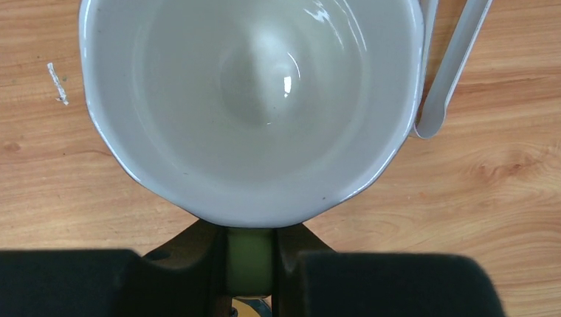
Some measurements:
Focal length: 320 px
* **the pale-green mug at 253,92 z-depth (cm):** 10.1
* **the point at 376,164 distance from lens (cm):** 8.4
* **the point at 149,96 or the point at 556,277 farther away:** point at 556,277
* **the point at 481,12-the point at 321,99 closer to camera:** point at 321,99
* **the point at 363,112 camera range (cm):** 9.0
